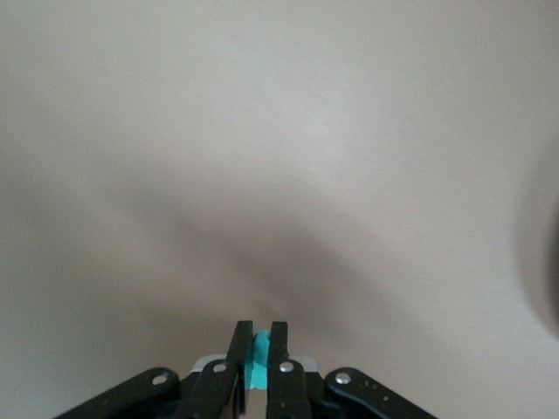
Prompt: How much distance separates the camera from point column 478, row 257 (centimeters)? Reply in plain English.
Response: Somewhere near 21.4 cm.

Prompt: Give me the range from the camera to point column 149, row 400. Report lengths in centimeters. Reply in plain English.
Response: Roughly 10.1 cm from the viewpoint.

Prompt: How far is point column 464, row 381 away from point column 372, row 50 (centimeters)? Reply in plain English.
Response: The distance is about 22.3 cm.

